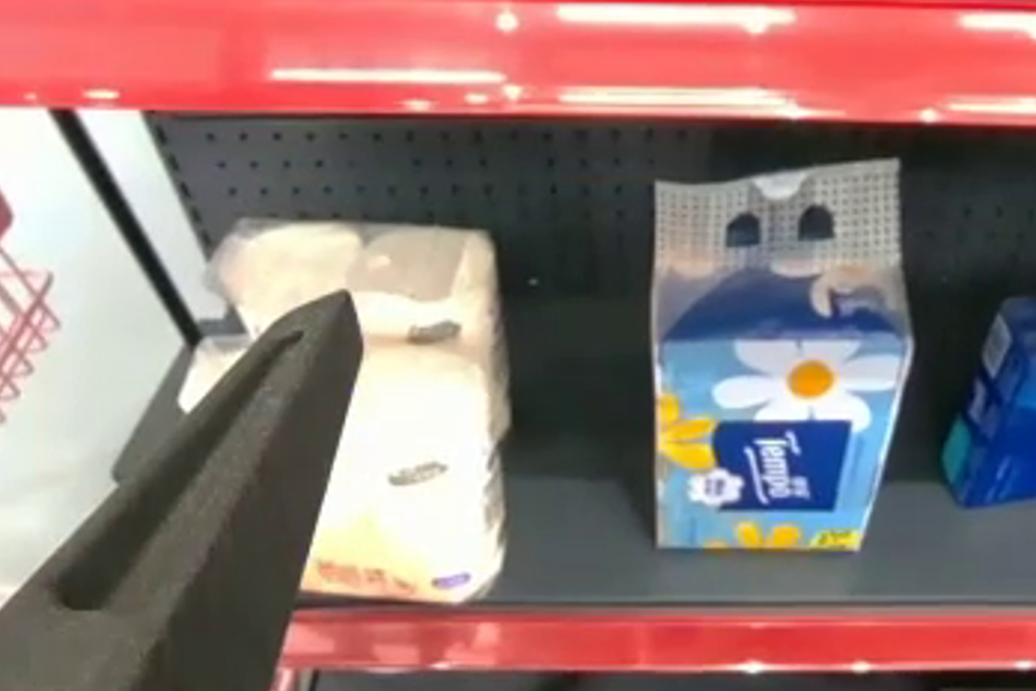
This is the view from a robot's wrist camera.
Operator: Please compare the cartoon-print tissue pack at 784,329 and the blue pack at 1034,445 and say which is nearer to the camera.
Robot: the cartoon-print tissue pack
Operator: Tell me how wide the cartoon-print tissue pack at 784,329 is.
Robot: ~13.1 cm
